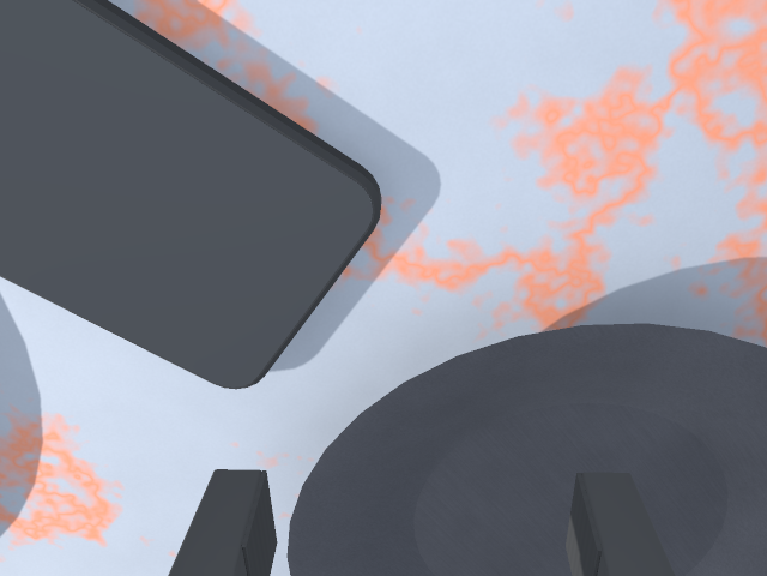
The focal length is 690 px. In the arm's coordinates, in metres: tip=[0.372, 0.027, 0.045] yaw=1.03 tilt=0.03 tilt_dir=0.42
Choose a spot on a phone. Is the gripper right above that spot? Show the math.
Phone: pixel (120, 179)
Going straight down, the gripper lands at: (415, 307)
Gap right in the image: about -0.070 m
Gap up in the image: about 0.042 m
Image right, in the arm's axes = (cos(yaw), sin(yaw)) = (cos(1.03), sin(1.03)) = (0.515, 0.857)
Image up, in the arm's axes = (-sin(yaw), cos(yaw)) = (-0.857, 0.515)
Move = gap right * image right + gap up * image up = -0.070 * (0.515, 0.857) + 0.042 * (-0.857, 0.515) = (-0.072, -0.038) m
Goal = tip + move = (0.372, 0.027) + (-0.072, -0.038) = (0.300, -0.011) m
Length of the move = sqrt((-0.072)^2 + (-0.038)^2) = 0.081 m
Lined up (within 0.02 m)? 0.081 >= 0.02, so no
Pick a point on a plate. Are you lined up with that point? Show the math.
Plate: pixel (598, 402)
Going straight down, the gripper lands at: (415, 307)
Gap right in the image: about 0.054 m
Gap up in the image: about -0.030 m
Image right, in the arm's axes = (cos(yaw), sin(yaw)) = (cos(1.03), sin(1.03)) = (0.515, 0.857)
Image up, in the arm's axes = (-sin(yaw), cos(yaw)) = (-0.857, 0.515)
Move = gap right * image right + gap up * image up = 0.054 * (0.515, 0.857) + (-0.030) * (-0.857, 0.515) = (0.054, 0.031) m
Goal = tip + move = (0.372, 0.027) + (0.054, 0.031) = (0.426, 0.058) m
Length of the move = sqrt(0.054^2 + 0.031^2) = 0.062 m
Lined up (within 0.02 m)? 0.062 >= 0.02, so no
